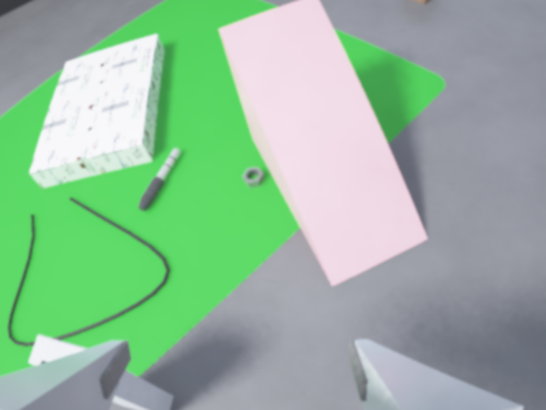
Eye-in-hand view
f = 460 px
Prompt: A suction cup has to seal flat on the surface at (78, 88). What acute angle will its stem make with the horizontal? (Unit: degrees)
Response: 90°

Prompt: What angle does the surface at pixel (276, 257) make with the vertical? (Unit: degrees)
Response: 87°

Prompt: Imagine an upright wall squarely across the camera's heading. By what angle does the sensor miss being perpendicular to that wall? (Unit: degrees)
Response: 36°

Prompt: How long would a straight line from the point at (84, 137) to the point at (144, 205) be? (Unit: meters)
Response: 0.09 m

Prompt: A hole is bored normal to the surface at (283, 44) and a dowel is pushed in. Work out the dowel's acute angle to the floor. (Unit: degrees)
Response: 53°

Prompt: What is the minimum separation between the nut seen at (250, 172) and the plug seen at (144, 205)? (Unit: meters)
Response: 0.06 m

